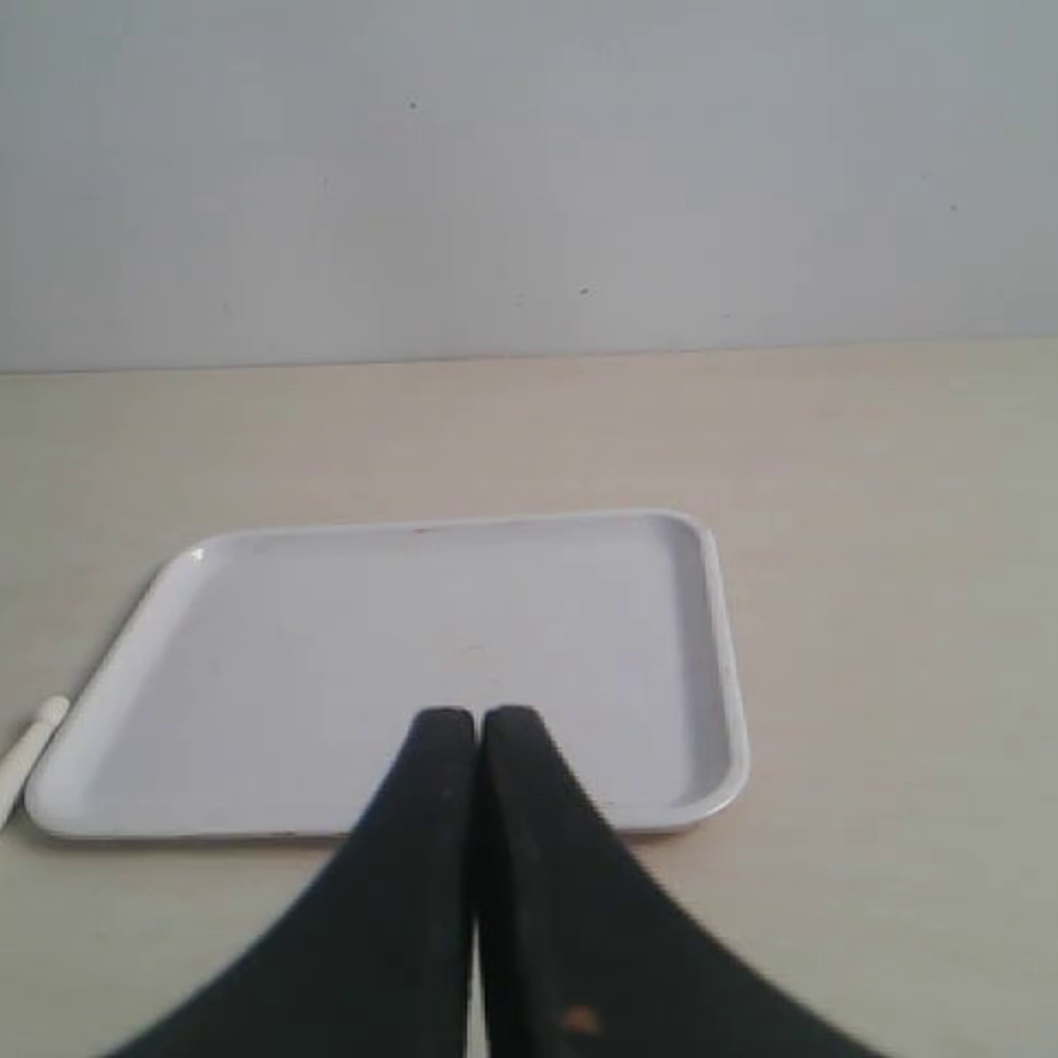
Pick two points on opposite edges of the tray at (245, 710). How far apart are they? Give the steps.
True size ≈ 26.1 cm
Opposite edges: (91, 680), (732, 668)
Size in the image = √((732 − 91)² + (680 − 668)²) = 641 px
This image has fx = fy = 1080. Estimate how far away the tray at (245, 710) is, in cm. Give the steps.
Depth = focal length × true size ÷ size in the image = 1080 × 26.1 ÷ 641 = 44.0 cm
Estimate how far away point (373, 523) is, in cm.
54.3
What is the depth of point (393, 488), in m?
0.584
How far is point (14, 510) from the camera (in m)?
0.623
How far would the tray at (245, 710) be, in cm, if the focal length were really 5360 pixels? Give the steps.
Depth = focal length × true size ÷ size in the image = 5360 × 26.1 ÷ 641 = 218.2 cm
